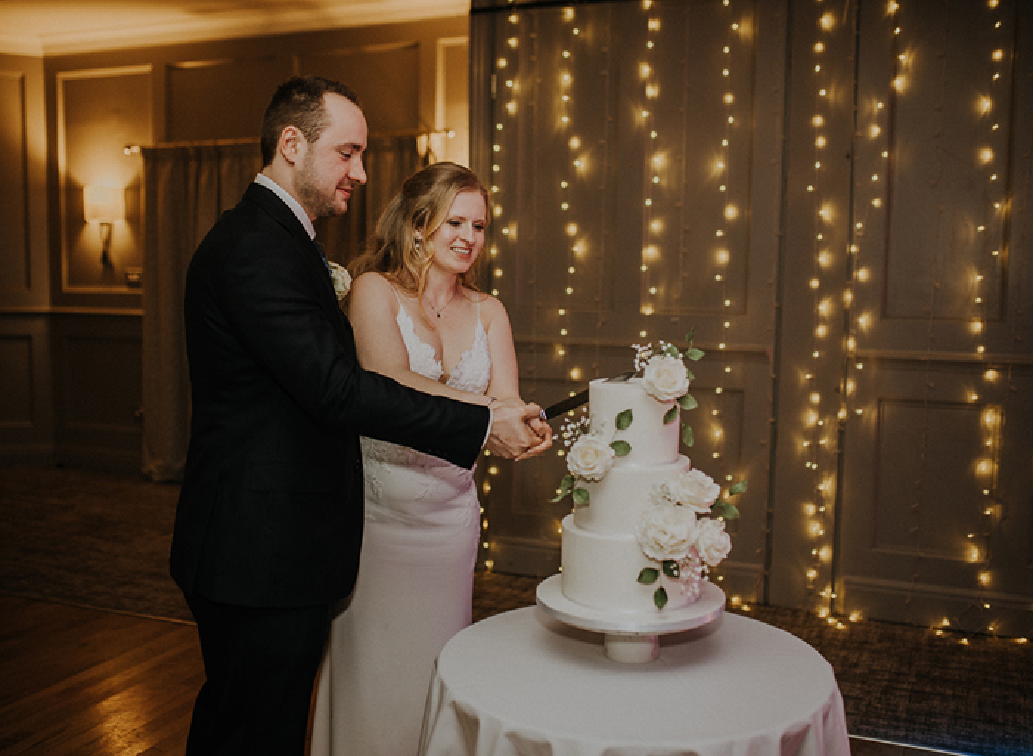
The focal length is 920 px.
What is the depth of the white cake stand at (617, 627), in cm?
168.2
